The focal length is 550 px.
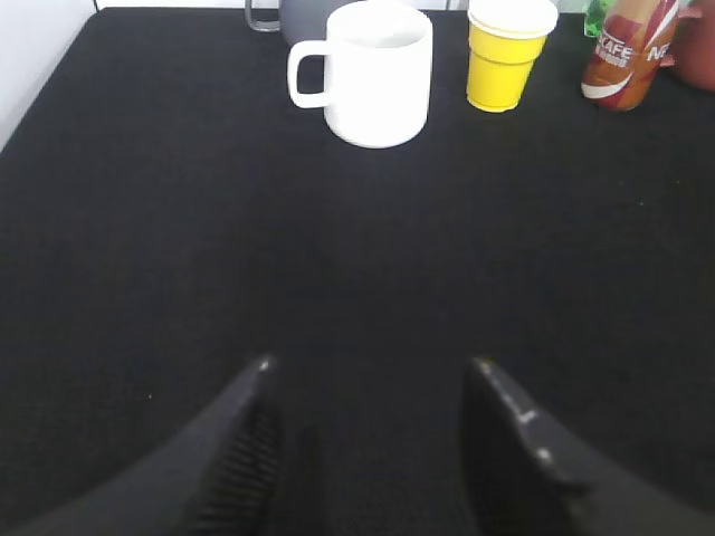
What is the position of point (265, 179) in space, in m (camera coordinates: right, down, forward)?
(-0.071, -0.054, 0.421)

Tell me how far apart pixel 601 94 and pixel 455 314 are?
0.279 meters

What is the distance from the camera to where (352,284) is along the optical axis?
355 millimetres

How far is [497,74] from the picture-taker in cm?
46.2

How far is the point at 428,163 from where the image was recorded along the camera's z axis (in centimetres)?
44.0

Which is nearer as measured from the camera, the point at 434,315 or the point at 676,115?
the point at 434,315

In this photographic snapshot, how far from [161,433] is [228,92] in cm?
32.1

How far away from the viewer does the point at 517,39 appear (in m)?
0.435

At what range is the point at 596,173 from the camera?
1.430 feet

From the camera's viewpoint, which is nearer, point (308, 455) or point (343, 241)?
point (308, 455)

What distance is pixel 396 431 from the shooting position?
0.290 metres

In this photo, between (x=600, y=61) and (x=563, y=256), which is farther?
(x=600, y=61)

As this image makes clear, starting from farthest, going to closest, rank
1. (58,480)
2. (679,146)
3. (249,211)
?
(679,146), (249,211), (58,480)

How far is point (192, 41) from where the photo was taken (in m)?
0.559

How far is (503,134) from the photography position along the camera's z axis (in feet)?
1.535

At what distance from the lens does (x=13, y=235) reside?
1.237ft

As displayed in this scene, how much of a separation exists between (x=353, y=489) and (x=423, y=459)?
0.039 m

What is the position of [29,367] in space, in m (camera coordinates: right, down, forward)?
(-0.183, 0.066, 0.310)

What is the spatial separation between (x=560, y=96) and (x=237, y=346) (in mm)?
375

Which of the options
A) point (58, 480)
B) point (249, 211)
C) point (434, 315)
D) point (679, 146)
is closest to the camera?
point (58, 480)

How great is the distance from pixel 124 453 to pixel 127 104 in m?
0.319

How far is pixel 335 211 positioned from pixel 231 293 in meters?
0.099

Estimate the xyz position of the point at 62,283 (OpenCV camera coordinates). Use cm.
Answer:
(-18.7, 2.1, 35.0)
